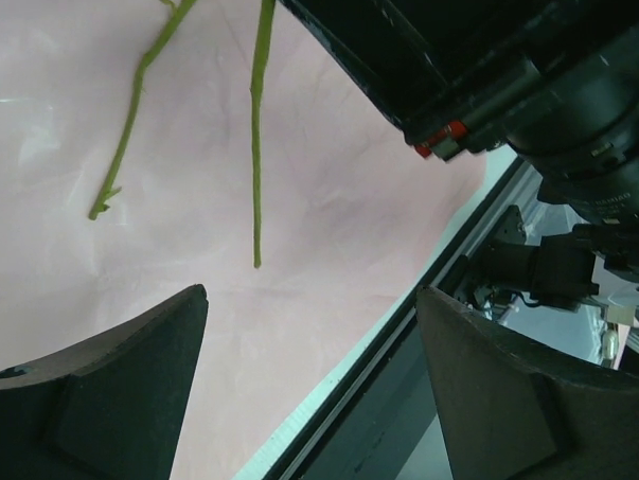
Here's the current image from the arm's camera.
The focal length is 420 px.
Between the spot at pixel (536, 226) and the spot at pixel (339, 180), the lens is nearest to the spot at pixel (339, 180).
